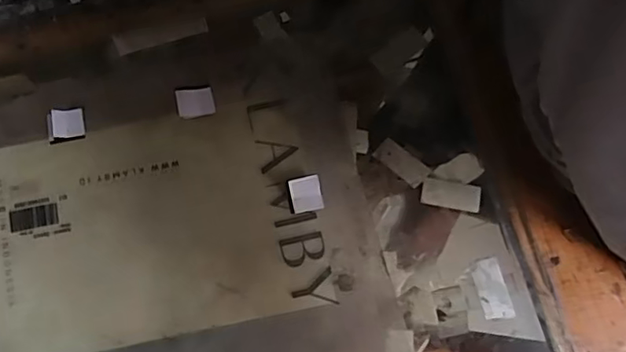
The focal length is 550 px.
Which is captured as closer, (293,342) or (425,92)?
(293,342)

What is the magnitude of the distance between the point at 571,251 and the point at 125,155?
0.443 metres

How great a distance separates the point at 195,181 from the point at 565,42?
33.6 centimetres

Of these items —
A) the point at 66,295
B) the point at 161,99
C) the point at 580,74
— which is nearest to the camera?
the point at 580,74

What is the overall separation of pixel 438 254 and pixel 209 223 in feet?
0.730

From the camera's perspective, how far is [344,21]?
1.976 ft

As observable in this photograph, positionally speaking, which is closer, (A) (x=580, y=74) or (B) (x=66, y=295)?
(A) (x=580, y=74)

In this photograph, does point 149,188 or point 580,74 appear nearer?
point 580,74

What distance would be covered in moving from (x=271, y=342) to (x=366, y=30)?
33.5 cm

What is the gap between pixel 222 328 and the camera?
52.2 centimetres

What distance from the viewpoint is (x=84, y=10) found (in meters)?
0.564

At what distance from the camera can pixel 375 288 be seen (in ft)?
1.783

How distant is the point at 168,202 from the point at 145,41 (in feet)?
0.580

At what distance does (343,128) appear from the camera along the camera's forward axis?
0.573m

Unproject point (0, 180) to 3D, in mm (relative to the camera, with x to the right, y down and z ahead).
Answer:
(-314, 5, 524)

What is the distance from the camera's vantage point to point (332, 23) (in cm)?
60.0

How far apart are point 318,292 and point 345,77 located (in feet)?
0.723

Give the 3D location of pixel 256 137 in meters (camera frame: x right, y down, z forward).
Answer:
(-0.059, -0.040, 0.557)

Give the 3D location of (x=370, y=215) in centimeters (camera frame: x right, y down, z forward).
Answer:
(5.4, 3.8, 55.6)

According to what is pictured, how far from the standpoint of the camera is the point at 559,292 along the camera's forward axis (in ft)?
1.824

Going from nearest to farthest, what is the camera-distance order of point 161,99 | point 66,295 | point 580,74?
point 580,74, point 66,295, point 161,99

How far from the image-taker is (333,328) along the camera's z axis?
530 millimetres

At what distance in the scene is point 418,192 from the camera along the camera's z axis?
0.567 meters
